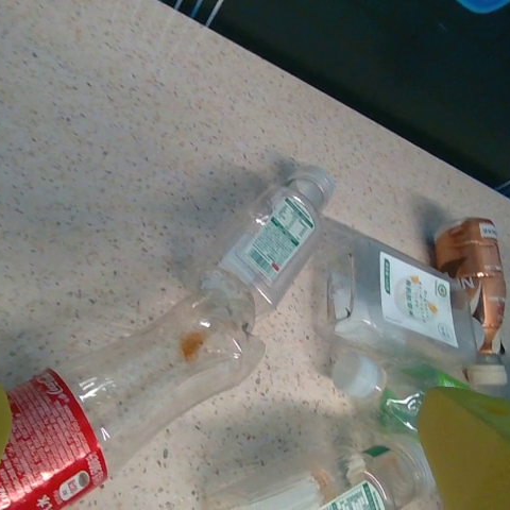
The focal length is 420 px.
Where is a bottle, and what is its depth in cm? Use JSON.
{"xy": [85, 414], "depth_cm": 18.5}
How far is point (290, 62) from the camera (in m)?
0.48
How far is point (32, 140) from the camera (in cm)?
29.2
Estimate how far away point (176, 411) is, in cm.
26.7
